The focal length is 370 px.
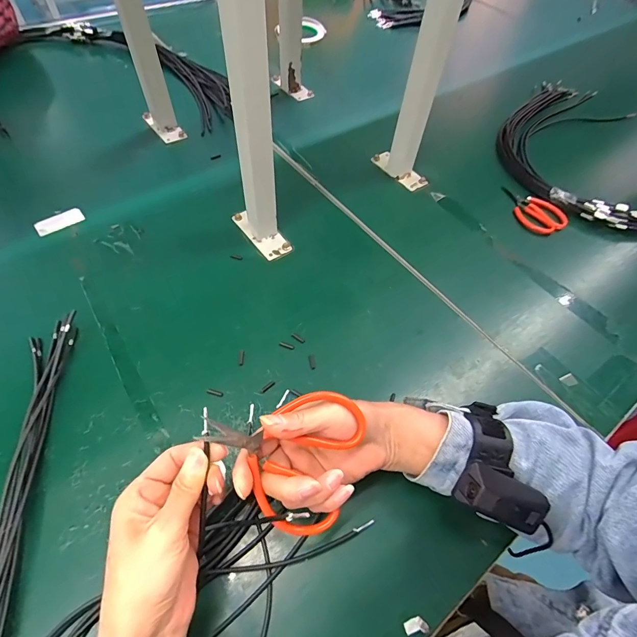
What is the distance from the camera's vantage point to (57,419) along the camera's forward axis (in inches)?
14.59

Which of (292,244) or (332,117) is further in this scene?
(332,117)

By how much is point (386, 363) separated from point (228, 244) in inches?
10.61

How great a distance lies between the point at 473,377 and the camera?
0.421 meters

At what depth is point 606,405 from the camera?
0.409 m

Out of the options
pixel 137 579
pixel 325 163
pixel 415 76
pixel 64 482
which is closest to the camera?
pixel 137 579

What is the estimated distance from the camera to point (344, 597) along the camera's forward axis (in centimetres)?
30.9

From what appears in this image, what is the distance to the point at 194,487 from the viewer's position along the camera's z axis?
0.249 meters

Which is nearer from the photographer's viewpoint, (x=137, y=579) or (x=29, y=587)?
(x=137, y=579)

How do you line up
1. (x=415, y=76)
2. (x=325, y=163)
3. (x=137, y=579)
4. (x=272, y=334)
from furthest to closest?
(x=325, y=163)
(x=415, y=76)
(x=272, y=334)
(x=137, y=579)

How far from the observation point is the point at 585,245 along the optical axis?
1.819 feet

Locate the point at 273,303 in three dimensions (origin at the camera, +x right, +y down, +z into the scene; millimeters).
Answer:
(-56, -19, 469)

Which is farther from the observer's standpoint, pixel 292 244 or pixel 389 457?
pixel 292 244

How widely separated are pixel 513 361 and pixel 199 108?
674 mm

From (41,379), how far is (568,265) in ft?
2.200

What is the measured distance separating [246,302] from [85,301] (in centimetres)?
19.4

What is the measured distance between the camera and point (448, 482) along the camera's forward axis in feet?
1.002

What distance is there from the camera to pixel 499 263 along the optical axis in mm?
515

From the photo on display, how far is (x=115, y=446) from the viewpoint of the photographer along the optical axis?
14.29 inches

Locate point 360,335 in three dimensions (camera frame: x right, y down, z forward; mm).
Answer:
(50, 20, 447)

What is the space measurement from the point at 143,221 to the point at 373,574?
19.98 inches

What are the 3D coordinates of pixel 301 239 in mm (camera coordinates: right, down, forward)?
(-23, -112, 530)

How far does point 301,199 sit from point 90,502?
46.1 centimetres
